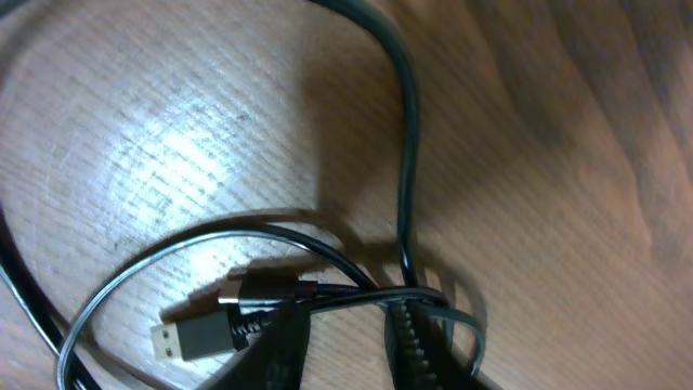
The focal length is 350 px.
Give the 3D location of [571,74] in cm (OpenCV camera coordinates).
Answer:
(6.4, -3.5, 10.0)

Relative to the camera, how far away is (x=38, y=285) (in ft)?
0.376

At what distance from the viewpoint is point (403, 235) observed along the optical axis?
0.116 metres

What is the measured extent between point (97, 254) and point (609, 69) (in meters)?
0.166

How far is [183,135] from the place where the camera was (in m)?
0.099

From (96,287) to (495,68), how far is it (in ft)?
0.470

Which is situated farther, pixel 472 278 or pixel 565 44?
pixel 472 278

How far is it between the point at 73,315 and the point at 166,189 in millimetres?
62

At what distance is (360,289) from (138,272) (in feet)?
0.243

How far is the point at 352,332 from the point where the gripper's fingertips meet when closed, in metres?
0.042

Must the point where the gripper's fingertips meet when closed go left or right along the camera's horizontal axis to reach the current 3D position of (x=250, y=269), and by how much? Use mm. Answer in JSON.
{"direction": "left", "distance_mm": 32}

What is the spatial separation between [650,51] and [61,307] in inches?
7.93

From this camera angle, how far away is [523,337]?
14.2 centimetres

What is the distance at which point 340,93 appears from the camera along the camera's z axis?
9.8 centimetres

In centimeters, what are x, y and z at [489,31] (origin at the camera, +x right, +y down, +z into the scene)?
(3.8, -4.4, 9.4)

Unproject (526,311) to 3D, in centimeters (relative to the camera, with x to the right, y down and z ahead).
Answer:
(6.9, 4.5, 13.6)

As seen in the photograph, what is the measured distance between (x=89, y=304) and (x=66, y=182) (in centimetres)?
4.3

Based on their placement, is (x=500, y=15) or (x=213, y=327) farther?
(x=213, y=327)

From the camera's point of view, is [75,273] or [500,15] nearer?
[500,15]

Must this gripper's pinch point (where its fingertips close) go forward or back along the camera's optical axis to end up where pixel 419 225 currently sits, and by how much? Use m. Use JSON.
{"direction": "forward", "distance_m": 0.022}

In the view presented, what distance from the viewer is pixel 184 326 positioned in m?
0.115

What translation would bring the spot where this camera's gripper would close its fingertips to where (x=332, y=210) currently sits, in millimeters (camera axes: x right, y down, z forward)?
(-4, -29, 17)

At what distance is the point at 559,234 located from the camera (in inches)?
4.83

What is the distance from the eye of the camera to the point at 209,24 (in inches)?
3.48

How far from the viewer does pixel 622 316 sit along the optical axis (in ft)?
0.464
